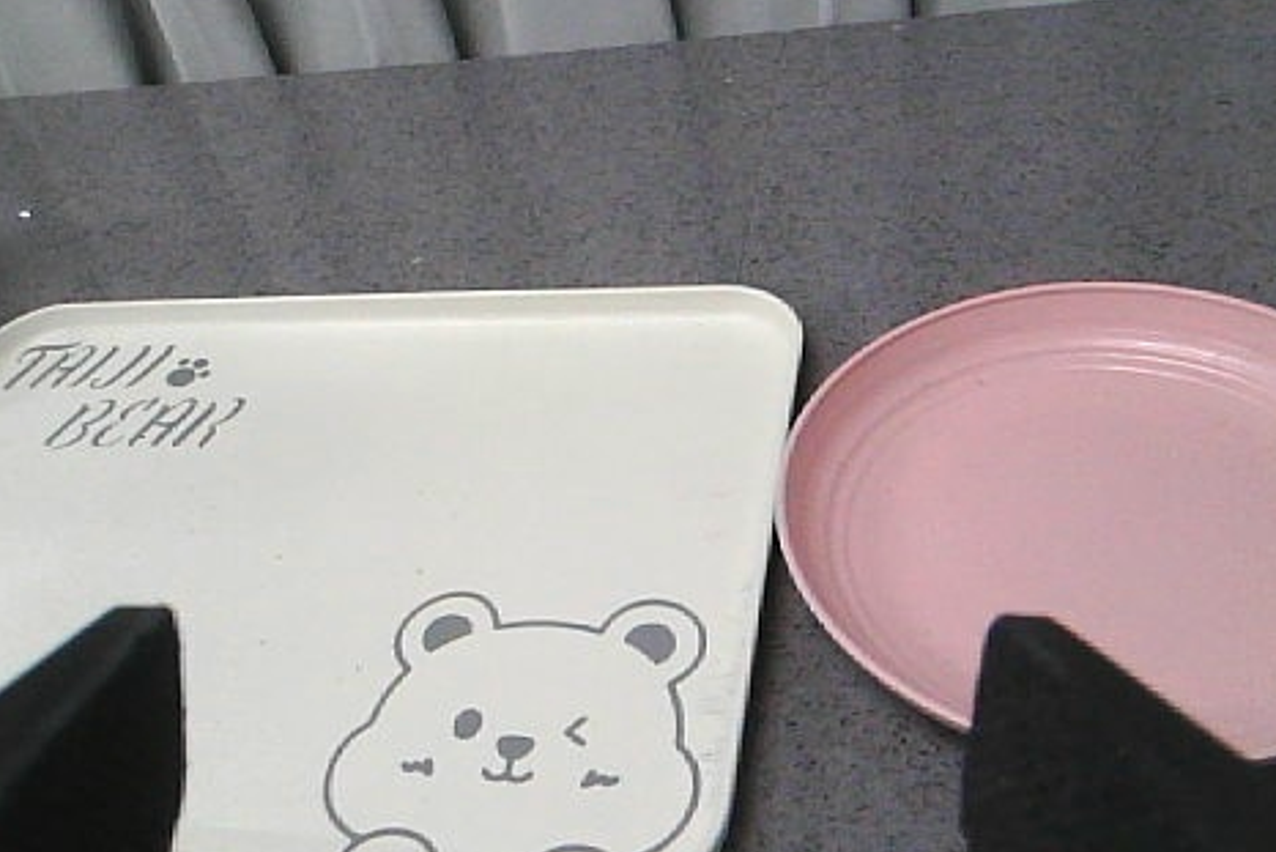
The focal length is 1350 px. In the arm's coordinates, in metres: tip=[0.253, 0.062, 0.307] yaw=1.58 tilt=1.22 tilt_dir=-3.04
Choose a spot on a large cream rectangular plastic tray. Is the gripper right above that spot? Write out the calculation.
Large cream rectangular plastic tray: pixel (453, 535)
Spot straight below the gripper: below the image
Error right in the image ~ -0.101 m
Error up in the image ~ 0.253 m
Image right, in the arm's axes = (cos(yaw), sin(yaw)) = (cos(1.58), sin(1.58)) = (-0.009, 1.000)
Image up, in the arm's axes = (-sin(yaw), cos(yaw)) = (-1.000, -0.009)
Move = error right * image right + error up * image up = -0.101 * (-0.009, 1.000) + 0.253 * (-1.000, -0.009) = (-0.252, -0.103) m
New position = tip + move = (0.253, 0.062) + (-0.252, -0.103) = (0.001, -0.041) m
Distance to move = sqrt((-0.252)**2 + (-0.103)**2) = 0.272 m
Lined up (within 0.02 m)? 0.272 >= 0.02, so no
